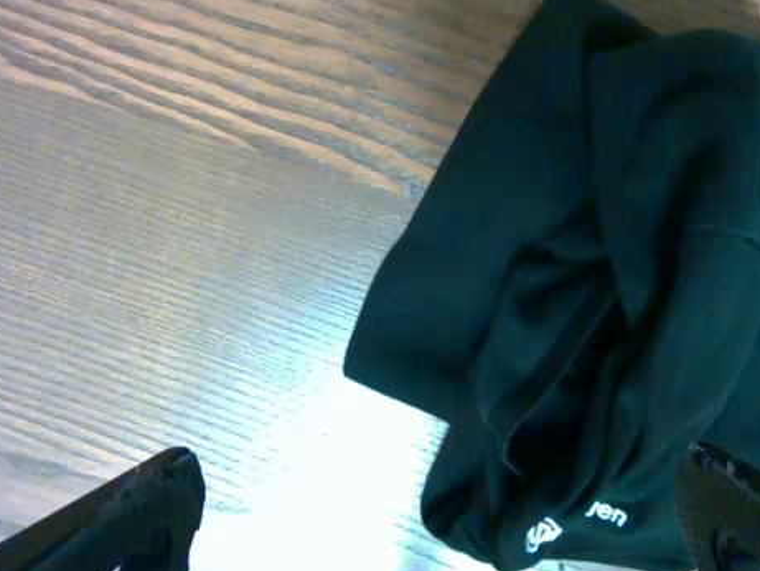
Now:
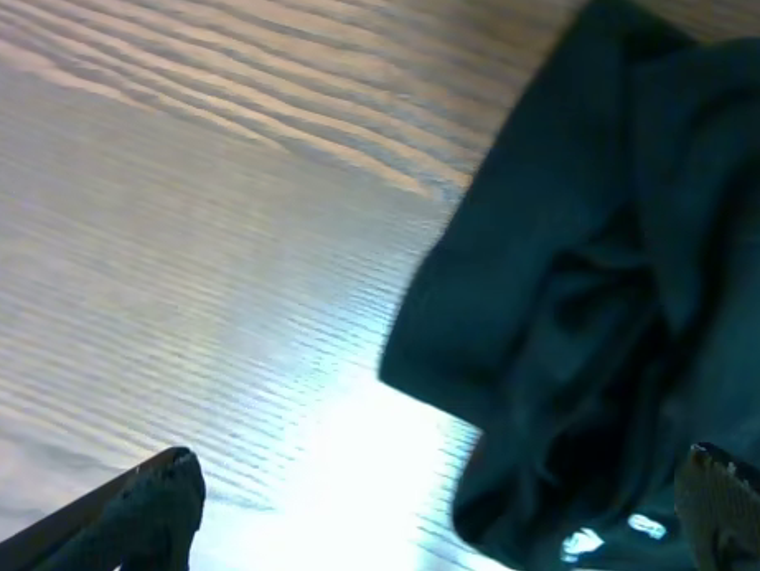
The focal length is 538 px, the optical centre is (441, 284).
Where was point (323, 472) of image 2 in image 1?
[297, 472]
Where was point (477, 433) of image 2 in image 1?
[445, 427]
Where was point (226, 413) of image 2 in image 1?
[197, 415]
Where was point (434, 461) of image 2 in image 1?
[410, 457]
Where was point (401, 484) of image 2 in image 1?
[375, 481]
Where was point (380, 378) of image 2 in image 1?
[349, 375]
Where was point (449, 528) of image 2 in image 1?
[421, 524]
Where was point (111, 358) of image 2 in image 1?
[76, 362]
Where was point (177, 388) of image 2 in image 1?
[145, 391]
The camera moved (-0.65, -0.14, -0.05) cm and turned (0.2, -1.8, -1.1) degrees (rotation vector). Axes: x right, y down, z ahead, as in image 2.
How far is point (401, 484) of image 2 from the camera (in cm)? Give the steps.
In image 1: (375, 481)
Lens distortion: small
With the camera's turn undone = (375, 481) rotated by (-0.2, 1.8, 1.1) degrees = (388, 481)
Parallax in x = 388 - 401 = -13 px
Pixels from centre = 388 - 441 = -53 px
Depth = (focal length * move right - pixels from centre * move ahead) / parallax = (538 * (-0.65) - (-53) * (-0.05)) / (-13) = (-349.7 - 2.65) / (-13) = -352.35 / (-13) = 27.1 cm
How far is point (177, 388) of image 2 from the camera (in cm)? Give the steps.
In image 1: (145, 391)
Lens distortion: small
With the camera's turn undone = (145, 391) rotated by (-0.2, 1.8, 1.1) degrees = (164, 386)
Parallax in x = 164 - 177 = -13 px
Pixels from centre = 164 - 441 = -277 px
Depth = (focal length * move right - pixels from centre * move ahead) / parallax = (538 * (-0.65) - (-277) * (-0.05)) / (-13) = (-349.7 - 13.85) / (-13) = -363.55 / (-13) = 28.0 cm
